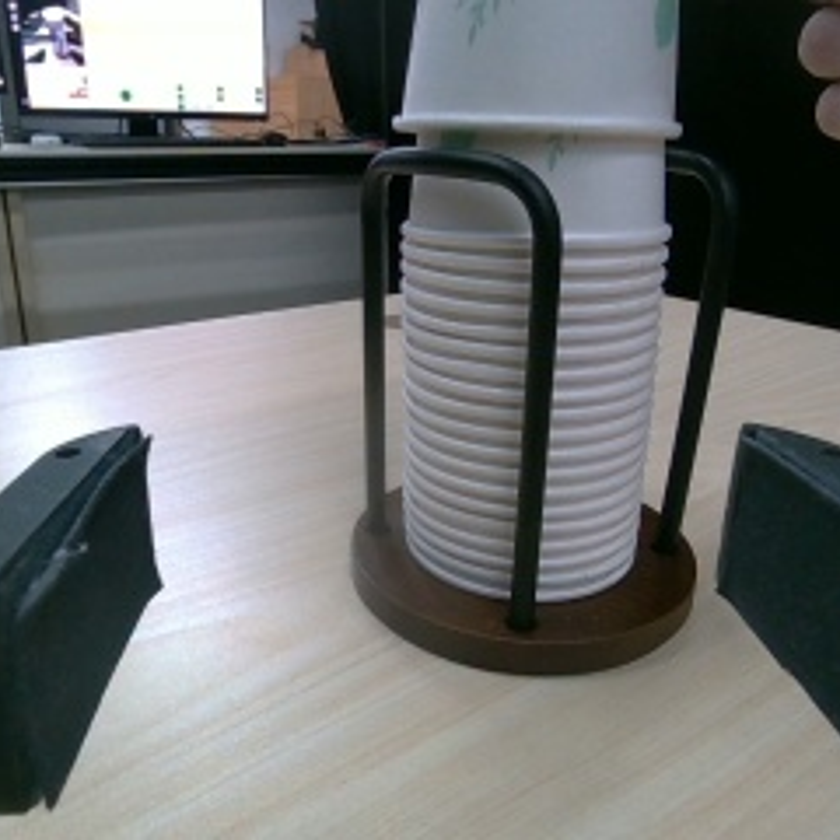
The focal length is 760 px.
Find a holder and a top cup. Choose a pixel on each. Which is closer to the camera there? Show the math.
Holder: pixel (575, 638), depth ≈ 19.7 cm
Top cup: pixel (523, 64), depth ≈ 17.0 cm
Comparison: 17.0 < 19.7
Closer to the camera: top cup
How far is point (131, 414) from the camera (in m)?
0.380
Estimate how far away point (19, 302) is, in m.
1.504
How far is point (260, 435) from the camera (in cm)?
35.6
